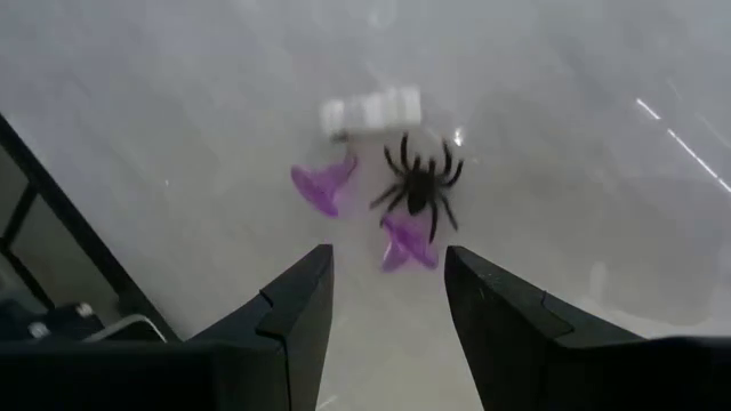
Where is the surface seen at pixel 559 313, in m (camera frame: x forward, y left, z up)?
(0.068, -0.036, -0.020)

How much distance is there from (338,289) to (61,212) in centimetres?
16.3

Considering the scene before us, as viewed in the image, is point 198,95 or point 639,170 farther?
point 198,95

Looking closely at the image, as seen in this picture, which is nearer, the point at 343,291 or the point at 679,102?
the point at 679,102

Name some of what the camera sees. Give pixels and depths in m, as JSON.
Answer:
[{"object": "black spider", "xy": [422, 187], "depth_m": 0.122}]

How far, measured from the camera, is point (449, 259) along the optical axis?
10.4 centimetres

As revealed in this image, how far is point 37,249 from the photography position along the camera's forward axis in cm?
20.9

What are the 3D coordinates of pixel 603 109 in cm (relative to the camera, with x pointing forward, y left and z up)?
(10.2, -6.6, 2.6)

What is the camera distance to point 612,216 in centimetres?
10.5

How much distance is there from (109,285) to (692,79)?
0.25 metres

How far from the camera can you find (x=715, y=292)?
10.0cm

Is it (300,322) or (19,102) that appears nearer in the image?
(300,322)

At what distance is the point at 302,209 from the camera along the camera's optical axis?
14.2 centimetres

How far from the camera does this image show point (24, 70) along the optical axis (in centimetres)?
18.8

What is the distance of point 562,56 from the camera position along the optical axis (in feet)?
0.34

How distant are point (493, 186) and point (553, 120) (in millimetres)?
25

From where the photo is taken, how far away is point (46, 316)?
0.531 feet

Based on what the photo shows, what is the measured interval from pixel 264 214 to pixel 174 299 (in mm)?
71
